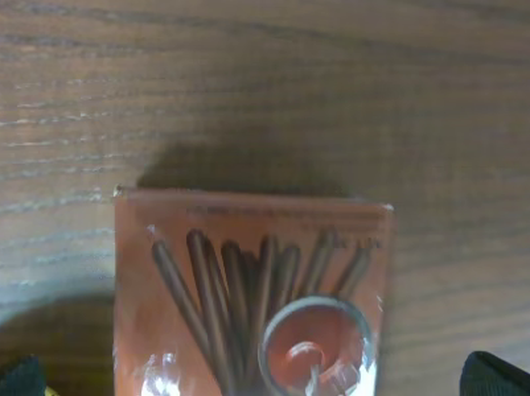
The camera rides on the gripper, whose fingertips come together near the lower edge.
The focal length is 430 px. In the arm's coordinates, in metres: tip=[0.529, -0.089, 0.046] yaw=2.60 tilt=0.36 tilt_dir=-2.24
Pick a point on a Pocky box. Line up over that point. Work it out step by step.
Pocky box: at (254, 277)
Spot straight below the gripper: (241, 349)
Gap right in the image: about 0.004 m
Gap up in the image: about 0.020 m
Image right, in the arm's axes = (cos(yaw), sin(yaw)) = (cos(2.60), sin(2.60)) = (-0.857, 0.516)
Image up, in the arm's axes = (-sin(yaw), cos(yaw)) = (-0.516, -0.857)
Move = gap right * image right + gap up * image up = 0.004 * (-0.857, 0.516) + 0.020 * (-0.516, -0.857) = (-0.014, -0.015) m
Target = tip + move = (0.529, -0.089) + (-0.014, -0.015) = (0.515, -0.104) m
Length of the move = sqrt((-0.014)^2 + (-0.015)^2) = 0.021 m
Lined up before the move (within 0.02 m)? 0.021 >= 0.02, so no
